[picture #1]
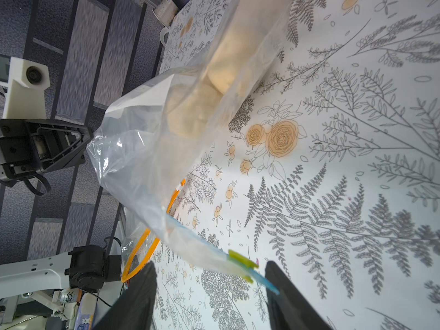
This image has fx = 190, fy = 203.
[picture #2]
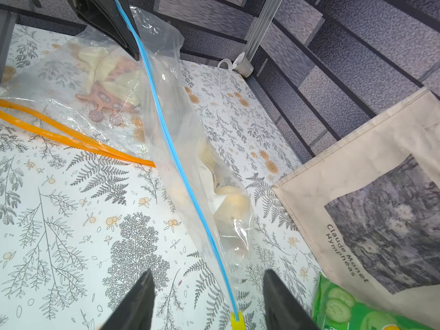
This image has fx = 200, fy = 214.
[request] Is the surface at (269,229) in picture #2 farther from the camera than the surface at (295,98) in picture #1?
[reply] Yes.
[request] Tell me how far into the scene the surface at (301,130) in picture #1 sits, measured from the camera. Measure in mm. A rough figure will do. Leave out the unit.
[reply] 196
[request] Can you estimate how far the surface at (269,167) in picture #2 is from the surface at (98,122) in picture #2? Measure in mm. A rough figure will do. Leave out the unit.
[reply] 428
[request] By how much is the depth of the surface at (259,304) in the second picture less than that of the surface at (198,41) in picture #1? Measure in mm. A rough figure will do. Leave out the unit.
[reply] 106
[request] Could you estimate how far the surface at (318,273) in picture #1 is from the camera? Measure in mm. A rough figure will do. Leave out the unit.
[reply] 159
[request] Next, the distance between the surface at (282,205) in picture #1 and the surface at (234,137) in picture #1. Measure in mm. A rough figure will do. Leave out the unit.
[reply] 120
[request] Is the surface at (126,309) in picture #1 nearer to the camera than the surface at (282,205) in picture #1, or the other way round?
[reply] surface at (126,309) in picture #1
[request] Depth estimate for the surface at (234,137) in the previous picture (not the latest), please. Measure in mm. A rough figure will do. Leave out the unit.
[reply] 276
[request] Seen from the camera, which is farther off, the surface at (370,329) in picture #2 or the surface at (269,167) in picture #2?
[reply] surface at (269,167) in picture #2
